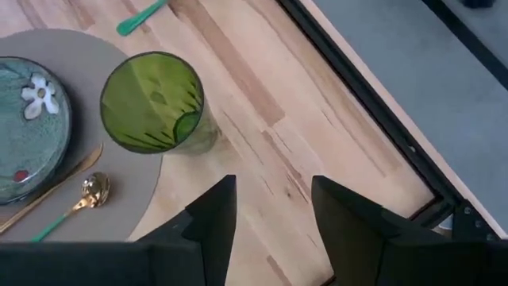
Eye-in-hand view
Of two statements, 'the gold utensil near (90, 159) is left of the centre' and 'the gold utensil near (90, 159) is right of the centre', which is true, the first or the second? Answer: the first
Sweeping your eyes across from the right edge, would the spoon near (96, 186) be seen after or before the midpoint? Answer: after
